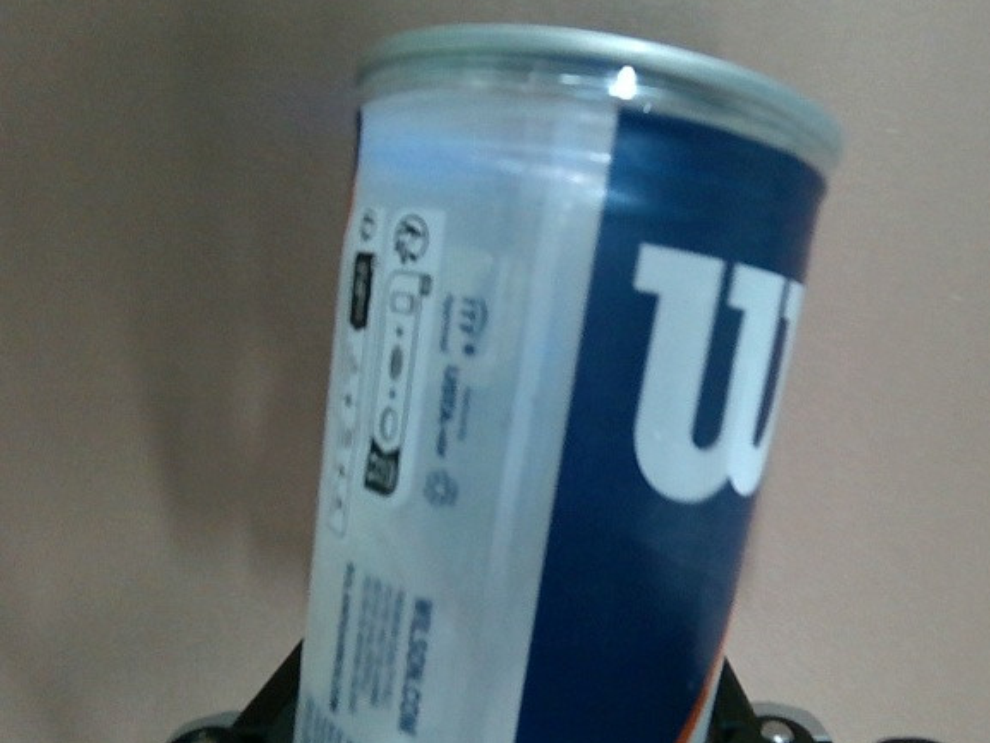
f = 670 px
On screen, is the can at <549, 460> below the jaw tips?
no
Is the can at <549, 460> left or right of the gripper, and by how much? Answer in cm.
right 1.0
